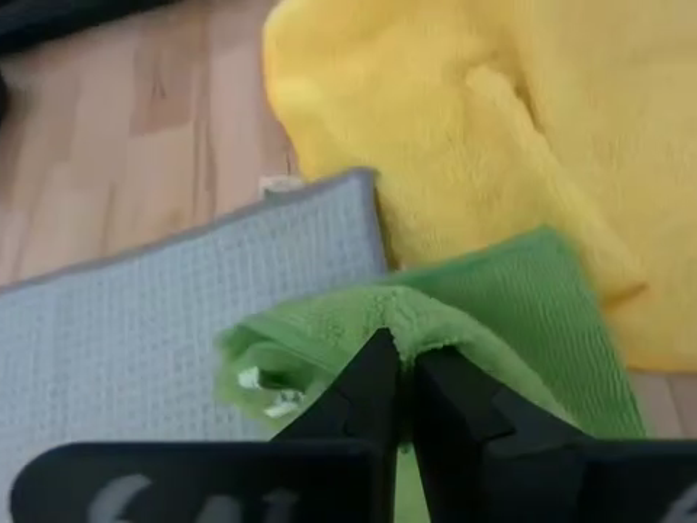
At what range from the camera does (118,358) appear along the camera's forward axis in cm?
24.4

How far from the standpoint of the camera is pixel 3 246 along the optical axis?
11.74 inches

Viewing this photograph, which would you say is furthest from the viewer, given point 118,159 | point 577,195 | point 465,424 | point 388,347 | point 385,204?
point 118,159

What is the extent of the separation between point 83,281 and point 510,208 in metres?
0.233

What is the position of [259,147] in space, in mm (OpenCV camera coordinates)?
(-51, -65, 268)

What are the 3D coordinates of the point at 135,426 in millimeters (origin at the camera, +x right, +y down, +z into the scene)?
(-103, 80, 228)

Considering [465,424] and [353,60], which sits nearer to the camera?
[465,424]

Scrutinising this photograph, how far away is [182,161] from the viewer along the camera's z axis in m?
0.281

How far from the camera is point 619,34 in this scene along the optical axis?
8.83 inches

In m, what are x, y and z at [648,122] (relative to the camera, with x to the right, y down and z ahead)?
(0.134, -0.062, 0.207)

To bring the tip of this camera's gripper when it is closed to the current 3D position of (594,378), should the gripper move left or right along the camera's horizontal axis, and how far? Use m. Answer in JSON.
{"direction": "right", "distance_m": 0.072}

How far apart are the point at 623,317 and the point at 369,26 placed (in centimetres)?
19.9

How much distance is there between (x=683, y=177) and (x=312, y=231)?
163 mm

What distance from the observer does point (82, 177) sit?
11.81 inches

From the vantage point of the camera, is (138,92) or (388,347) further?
(138,92)

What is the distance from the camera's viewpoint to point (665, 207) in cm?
19.2

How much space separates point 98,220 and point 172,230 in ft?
0.181

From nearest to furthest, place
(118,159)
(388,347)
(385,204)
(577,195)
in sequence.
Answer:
(388,347) < (577,195) < (385,204) < (118,159)

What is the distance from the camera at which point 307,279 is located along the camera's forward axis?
226mm

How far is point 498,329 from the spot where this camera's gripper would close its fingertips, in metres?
0.069

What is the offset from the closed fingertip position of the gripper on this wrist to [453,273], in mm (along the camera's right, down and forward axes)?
(27, -16, 63)

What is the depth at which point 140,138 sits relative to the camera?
298 millimetres

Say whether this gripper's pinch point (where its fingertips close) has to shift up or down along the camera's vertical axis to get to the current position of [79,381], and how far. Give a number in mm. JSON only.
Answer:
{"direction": "down", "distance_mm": 43}

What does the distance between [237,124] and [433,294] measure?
17.2cm

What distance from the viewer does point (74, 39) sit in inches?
13.87

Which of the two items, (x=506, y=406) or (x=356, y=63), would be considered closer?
(x=506, y=406)

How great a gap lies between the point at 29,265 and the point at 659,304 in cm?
33.3
